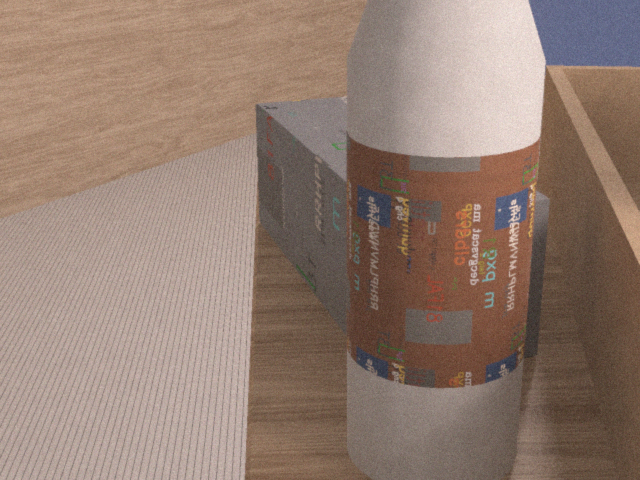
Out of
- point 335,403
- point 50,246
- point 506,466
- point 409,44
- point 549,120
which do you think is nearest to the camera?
point 409,44

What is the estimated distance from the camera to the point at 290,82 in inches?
161.48

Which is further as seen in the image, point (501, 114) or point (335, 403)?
point (335, 403)

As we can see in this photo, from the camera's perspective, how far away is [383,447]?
1.050 feet

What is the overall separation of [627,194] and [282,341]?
0.512ft

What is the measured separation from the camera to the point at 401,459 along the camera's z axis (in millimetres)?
317

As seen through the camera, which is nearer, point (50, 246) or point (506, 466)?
point (506, 466)

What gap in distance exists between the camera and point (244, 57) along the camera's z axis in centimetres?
382.7

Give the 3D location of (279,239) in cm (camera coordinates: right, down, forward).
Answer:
(-2.2, 0.0, 52.2)

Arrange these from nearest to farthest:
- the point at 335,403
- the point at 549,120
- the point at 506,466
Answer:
1. the point at 506,466
2. the point at 335,403
3. the point at 549,120

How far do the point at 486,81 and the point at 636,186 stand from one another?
373 millimetres

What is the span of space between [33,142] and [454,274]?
296.0cm

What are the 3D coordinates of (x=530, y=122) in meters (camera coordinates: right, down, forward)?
(0.062, -0.034, 0.286)

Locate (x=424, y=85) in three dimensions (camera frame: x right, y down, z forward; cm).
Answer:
(2.9, -4.3, 27.2)

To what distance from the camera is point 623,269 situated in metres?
0.332

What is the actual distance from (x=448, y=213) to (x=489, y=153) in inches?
0.82

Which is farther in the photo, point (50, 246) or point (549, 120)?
point (50, 246)

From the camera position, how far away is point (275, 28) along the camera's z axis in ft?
12.949

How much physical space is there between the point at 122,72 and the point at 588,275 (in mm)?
3075

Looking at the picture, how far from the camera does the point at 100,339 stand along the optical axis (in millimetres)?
2252

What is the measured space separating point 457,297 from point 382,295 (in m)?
0.023

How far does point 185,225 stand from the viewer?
9.719 feet

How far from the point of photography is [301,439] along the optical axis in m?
0.351
